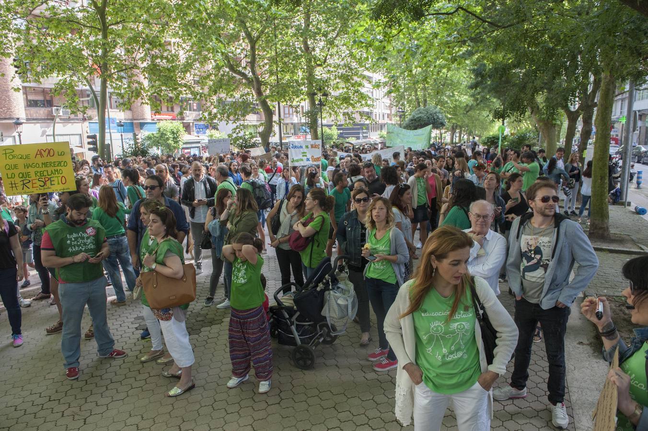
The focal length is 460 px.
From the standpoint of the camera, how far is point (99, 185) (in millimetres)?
9391

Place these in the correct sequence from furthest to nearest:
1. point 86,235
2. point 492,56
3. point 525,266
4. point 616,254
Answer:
point 492,56 → point 616,254 → point 86,235 → point 525,266

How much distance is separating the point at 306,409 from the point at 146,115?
50.3 metres

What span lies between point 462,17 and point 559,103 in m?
3.85

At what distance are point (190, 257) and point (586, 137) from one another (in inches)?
554

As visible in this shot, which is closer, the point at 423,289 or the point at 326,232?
the point at 423,289

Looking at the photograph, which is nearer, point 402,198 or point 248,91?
point 402,198

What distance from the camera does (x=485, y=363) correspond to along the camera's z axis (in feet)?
8.80

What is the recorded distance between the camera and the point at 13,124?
36.6m

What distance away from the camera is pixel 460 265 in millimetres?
2564

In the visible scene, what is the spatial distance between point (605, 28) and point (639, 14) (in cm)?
56

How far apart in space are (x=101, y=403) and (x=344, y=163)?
8.98 m

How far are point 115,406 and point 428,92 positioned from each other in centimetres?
4133

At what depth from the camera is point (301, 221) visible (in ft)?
18.6

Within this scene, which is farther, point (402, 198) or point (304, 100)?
point (304, 100)

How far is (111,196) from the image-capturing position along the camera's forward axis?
628 centimetres

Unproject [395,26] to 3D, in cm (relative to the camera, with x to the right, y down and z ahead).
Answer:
(149, -395, 963)

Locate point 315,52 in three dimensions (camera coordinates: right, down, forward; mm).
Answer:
(-456, -8843, 25031)

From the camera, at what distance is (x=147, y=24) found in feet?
51.6

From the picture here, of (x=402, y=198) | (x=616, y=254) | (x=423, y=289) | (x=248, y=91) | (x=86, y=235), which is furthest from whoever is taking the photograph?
(x=248, y=91)

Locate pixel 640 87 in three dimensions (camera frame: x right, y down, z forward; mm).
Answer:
(7066, -2862, 10281)

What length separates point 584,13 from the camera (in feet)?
24.2

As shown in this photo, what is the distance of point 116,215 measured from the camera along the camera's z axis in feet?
21.3
